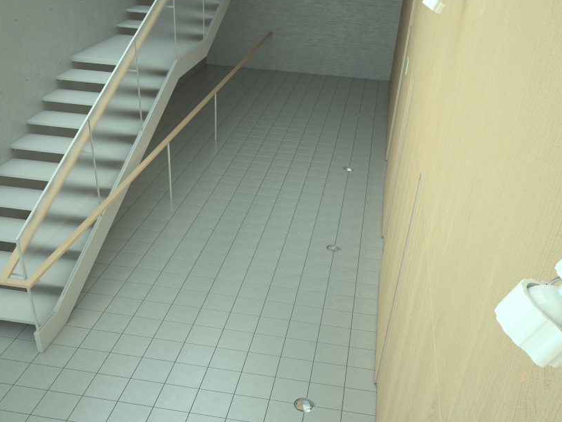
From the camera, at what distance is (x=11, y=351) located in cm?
543

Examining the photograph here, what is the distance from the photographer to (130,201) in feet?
28.6

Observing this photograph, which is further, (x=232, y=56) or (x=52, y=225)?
(x=232, y=56)

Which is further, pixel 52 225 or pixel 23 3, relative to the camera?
pixel 23 3

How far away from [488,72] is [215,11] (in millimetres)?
9137

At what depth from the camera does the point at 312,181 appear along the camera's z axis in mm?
9815

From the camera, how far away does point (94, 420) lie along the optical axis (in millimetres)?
4650

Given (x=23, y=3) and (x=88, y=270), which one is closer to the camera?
(x=88, y=270)

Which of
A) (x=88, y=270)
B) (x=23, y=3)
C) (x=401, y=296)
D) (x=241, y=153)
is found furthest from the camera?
(x=241, y=153)

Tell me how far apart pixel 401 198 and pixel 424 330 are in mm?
2949

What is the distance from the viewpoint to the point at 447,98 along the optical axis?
11.8 feet

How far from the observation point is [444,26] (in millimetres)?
4492

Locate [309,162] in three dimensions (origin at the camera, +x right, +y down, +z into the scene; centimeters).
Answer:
(47, -77, 1061)

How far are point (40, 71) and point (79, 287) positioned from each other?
139 inches

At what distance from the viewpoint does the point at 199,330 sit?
592cm

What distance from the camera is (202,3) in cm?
1020

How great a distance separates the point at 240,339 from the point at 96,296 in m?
1.73

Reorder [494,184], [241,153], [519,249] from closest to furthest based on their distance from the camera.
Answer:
[519,249], [494,184], [241,153]

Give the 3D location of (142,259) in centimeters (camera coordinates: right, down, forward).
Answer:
(-167, 57, 722)

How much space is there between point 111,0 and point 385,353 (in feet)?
26.3

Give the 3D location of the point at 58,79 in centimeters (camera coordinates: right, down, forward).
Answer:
(-305, -174, 880)

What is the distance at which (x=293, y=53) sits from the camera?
53.7ft

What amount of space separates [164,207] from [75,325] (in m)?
3.00
